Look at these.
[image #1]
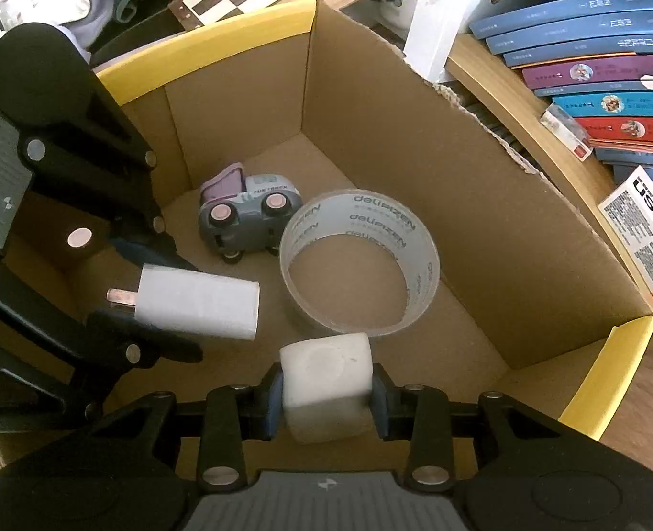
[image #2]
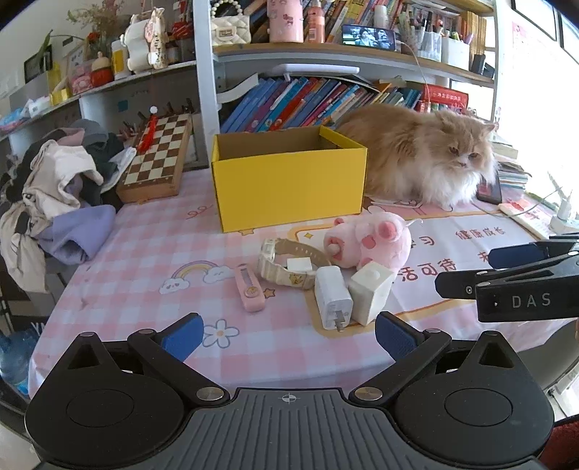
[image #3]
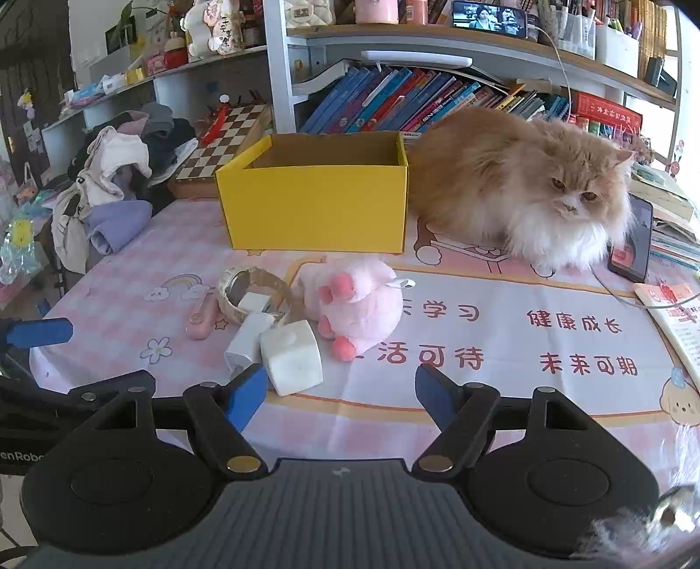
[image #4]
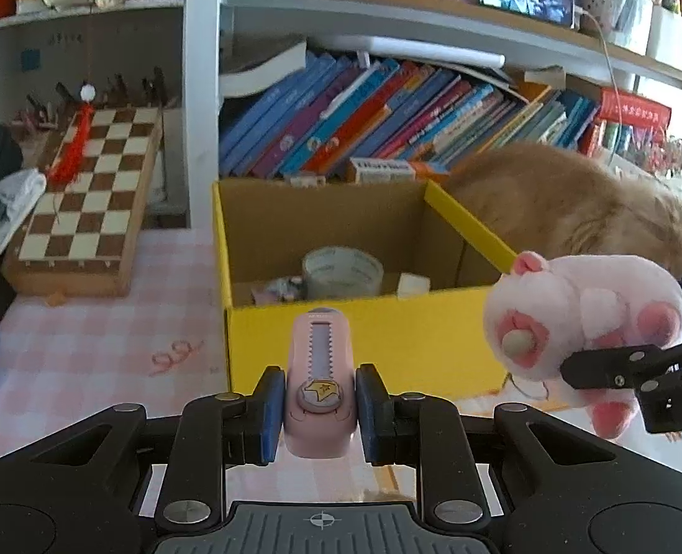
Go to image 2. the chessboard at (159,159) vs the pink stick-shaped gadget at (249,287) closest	The pink stick-shaped gadget.
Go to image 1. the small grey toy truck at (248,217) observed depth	18.4 centimetres.
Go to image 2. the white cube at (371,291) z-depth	23.8 centimetres.
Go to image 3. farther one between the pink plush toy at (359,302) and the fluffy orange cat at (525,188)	The fluffy orange cat.
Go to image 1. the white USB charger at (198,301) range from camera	13.2 centimetres.
